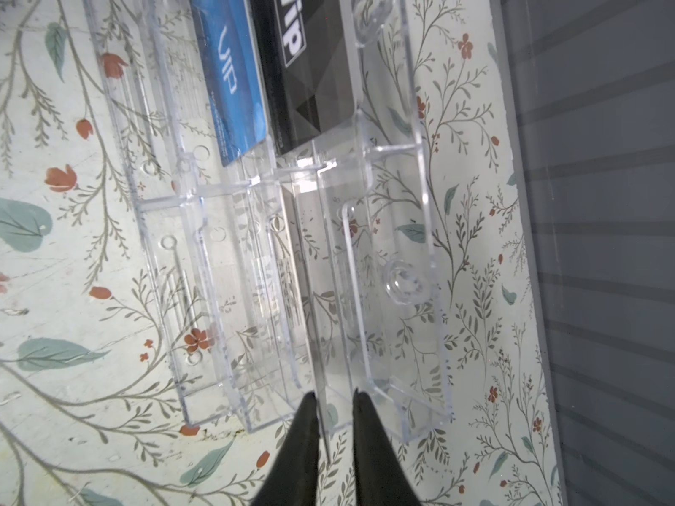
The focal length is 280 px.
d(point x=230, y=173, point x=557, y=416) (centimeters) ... 46.9
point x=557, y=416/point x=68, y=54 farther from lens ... point x=557, y=416
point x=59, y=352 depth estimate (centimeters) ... 13.7
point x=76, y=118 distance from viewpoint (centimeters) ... 13.4
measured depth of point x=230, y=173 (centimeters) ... 16.3
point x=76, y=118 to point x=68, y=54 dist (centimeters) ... 2.7
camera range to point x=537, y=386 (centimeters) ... 31.6
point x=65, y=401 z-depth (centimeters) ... 13.9
